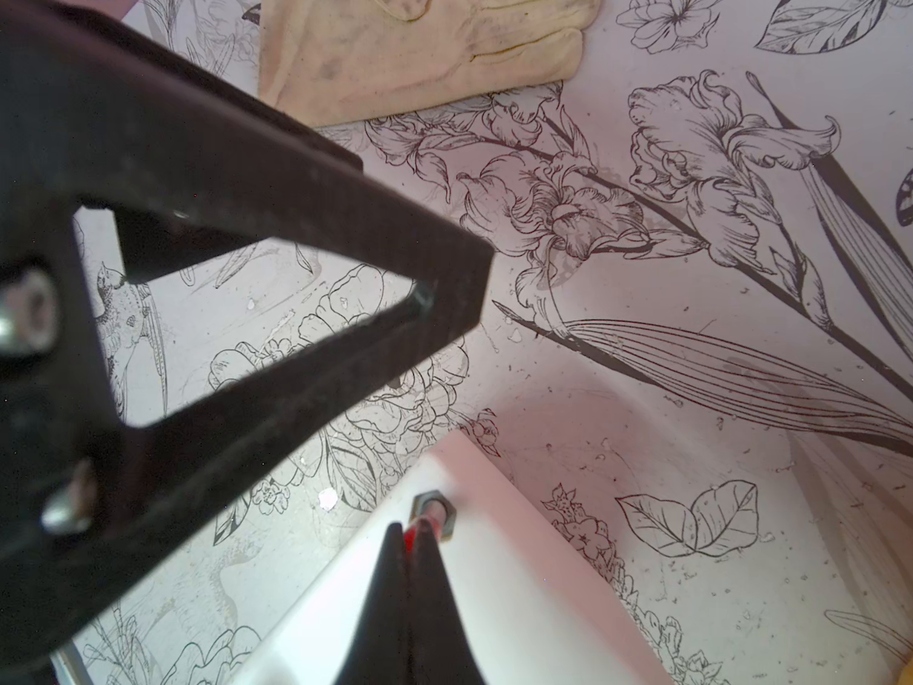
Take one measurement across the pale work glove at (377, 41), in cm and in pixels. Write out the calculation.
Actual size ~ 22.1 cm
Edge pixels: (261, 41), (581, 41)
Size in the image = 581 - 261 = 320 px
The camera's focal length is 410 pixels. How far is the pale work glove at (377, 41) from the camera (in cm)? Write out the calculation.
Distance = focal length * actual size / size in the image = 410 * 22.1 / 320 = 28.3 cm
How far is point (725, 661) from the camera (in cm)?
19.5
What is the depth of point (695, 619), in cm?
20.0
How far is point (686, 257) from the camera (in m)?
0.230
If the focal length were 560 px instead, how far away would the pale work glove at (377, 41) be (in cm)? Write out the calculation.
Distance = focal length * actual size / size in the image = 560 * 22.1 / 320 = 38.7 cm
